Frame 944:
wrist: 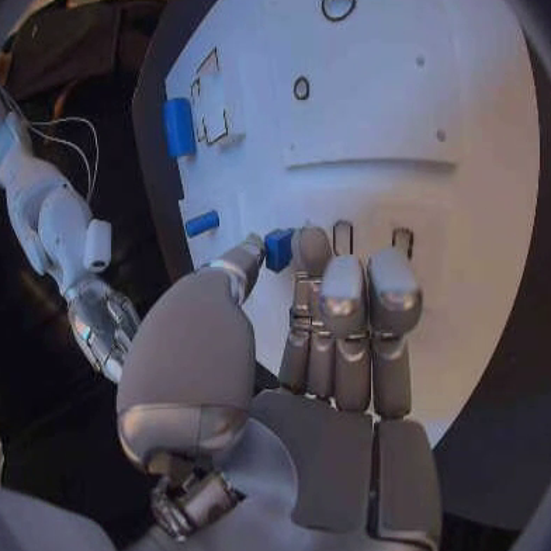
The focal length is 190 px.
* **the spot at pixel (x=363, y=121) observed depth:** 86 mm
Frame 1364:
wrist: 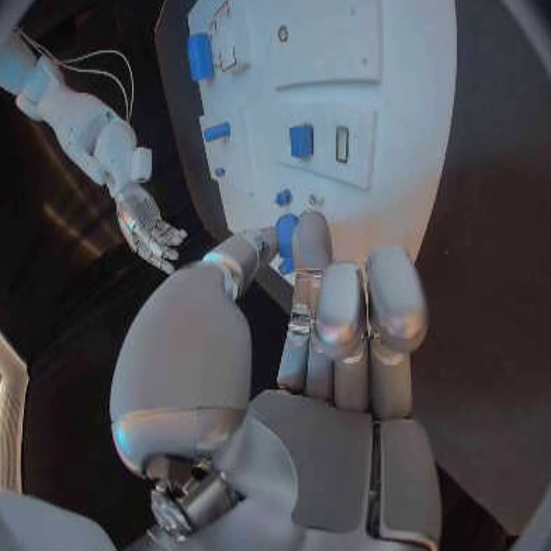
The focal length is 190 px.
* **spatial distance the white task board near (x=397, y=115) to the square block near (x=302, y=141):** 80 mm
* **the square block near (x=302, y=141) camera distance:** 151 mm
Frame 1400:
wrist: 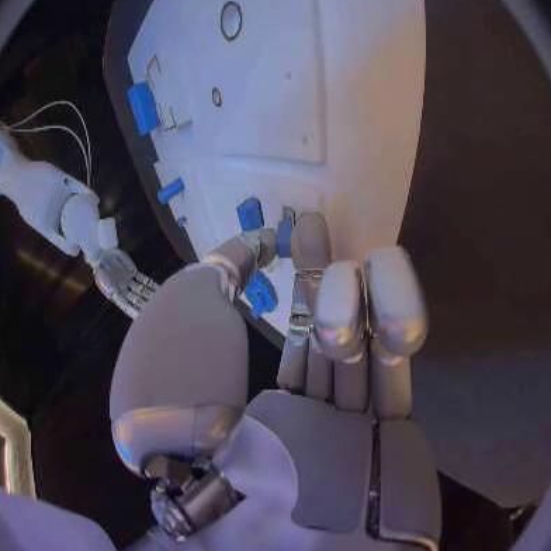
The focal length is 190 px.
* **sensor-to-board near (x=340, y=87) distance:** 78 mm
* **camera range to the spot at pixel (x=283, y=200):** 145 mm
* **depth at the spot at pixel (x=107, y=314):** 948 mm
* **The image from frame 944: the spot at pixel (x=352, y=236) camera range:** 116 mm
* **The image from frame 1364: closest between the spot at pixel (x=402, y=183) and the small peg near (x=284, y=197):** the spot at pixel (x=402, y=183)
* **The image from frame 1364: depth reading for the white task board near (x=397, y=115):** 99 mm
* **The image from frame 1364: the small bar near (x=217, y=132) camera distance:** 233 mm
